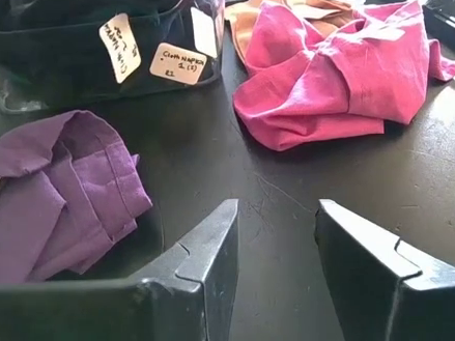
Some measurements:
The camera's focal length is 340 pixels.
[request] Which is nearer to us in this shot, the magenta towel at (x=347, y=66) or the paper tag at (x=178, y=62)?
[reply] The magenta towel.
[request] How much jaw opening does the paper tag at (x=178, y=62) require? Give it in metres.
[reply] 0.031 m.
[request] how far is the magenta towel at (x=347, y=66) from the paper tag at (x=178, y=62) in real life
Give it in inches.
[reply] 6.2 in.
